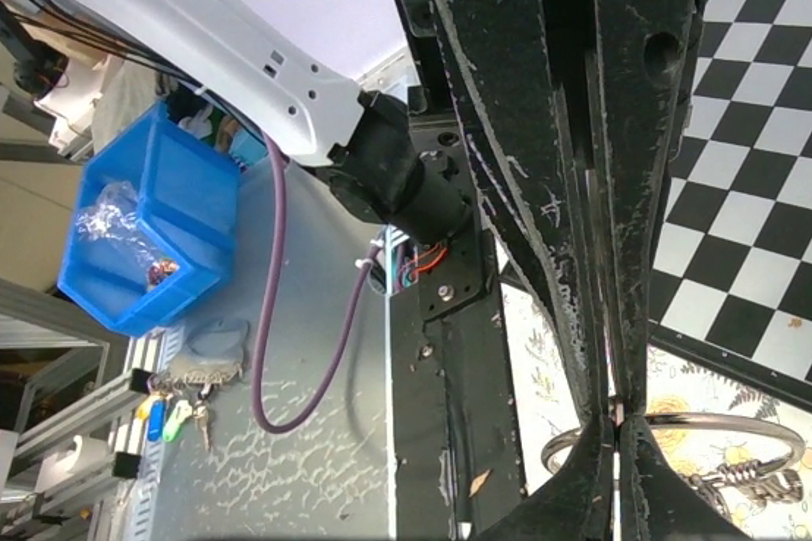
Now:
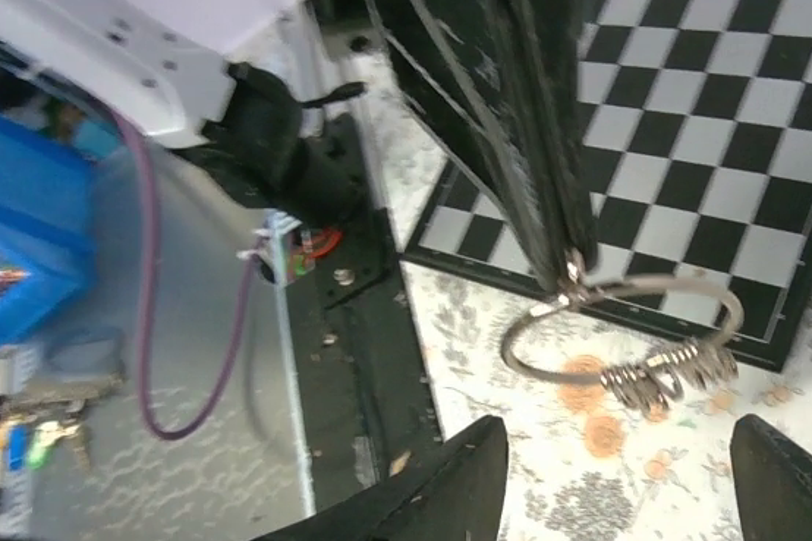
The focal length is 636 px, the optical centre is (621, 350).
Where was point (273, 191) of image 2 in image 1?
[386, 210]
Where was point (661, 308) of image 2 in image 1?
[753, 356]
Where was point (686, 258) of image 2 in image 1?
[783, 306]
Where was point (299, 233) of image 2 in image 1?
[410, 247]
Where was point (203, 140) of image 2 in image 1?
[330, 162]
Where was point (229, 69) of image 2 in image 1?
[360, 97]
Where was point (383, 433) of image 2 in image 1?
[466, 448]
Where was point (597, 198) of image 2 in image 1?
[695, 237]
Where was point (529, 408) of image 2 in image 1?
hidden
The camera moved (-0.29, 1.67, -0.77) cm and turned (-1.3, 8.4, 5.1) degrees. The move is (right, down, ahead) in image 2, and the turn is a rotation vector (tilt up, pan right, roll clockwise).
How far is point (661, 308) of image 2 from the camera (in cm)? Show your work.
Match in image 1: (753, 356)
Lens distortion: small
Without the rotation = (753, 356) rotated by (1.3, -8.4, -5.1) degrees = (657, 334)
Parallax in y = 334 - 308 = 26 px
Pixels from centre = 334 - 350 = -16 px
Depth = (focal length × move down - pixels from centre × move ahead) / parallax = (636 × 1.67 - (-16) × (-0.77)) / 26 = (1062.12 - 12.32) / 26 = 1049.8 / 26 = 40.4 cm
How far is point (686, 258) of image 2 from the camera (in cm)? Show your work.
Match in image 1: (783, 306)
Lens distortion: small
Without the rotation = (783, 306) rotated by (1.3, -8.4, -5.1) degrees = (682, 283)
Parallax in y = 283 - 258 = 25 px
Pixels from centre = 283 - 350 = -67 px
Depth = (focal length × move down - pixels from centre × move ahead) / parallax = (636 × 1.67 - (-67) × (-0.77)) / 25 = (1062.12 - 51.59) / 25 = 1010.53 / 25 = 40.4 cm
